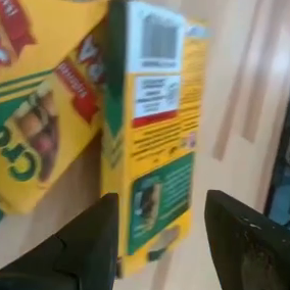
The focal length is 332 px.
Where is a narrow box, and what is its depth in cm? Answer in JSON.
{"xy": [148, 136], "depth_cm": 14.2}
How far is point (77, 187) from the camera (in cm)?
13.9
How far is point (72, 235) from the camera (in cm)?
7.3
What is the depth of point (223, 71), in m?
0.21
